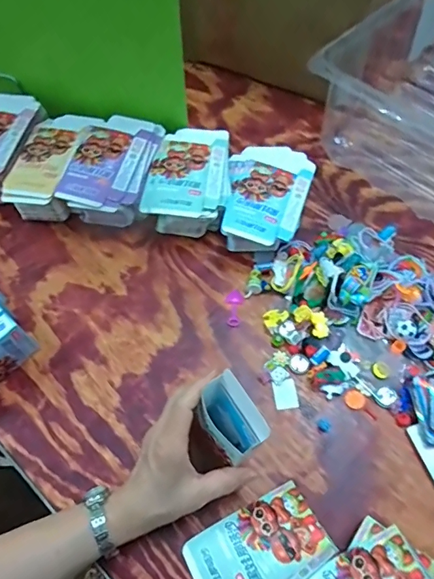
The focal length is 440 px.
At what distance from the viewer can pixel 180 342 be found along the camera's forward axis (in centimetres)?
51.3

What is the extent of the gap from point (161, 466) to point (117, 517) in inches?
2.22

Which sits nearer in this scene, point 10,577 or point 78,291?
point 10,577

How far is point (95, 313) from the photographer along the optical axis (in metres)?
0.534

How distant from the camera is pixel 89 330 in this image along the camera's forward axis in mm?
519

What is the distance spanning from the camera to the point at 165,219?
1.806 ft

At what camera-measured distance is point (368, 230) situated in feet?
1.934

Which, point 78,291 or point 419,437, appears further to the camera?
point 78,291

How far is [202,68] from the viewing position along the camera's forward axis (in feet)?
2.480

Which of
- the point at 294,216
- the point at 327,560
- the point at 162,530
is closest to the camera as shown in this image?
the point at 327,560

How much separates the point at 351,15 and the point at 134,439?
653 mm

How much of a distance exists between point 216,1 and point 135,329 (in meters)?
0.490

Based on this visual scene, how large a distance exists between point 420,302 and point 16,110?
23.24 inches

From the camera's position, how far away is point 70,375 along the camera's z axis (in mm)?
499

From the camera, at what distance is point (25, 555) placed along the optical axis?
0.345 meters

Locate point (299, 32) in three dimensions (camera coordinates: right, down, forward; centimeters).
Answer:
(12.5, -39.1, 67.3)

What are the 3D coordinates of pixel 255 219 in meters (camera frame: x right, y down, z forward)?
(0.046, -0.084, 0.535)

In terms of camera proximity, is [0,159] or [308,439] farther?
[0,159]

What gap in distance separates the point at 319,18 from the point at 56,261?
0.521m

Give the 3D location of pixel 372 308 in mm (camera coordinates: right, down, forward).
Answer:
(181, 22, 517)

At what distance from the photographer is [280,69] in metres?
0.706

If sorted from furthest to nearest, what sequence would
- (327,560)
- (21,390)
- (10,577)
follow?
(21,390), (327,560), (10,577)

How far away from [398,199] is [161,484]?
1.613 ft
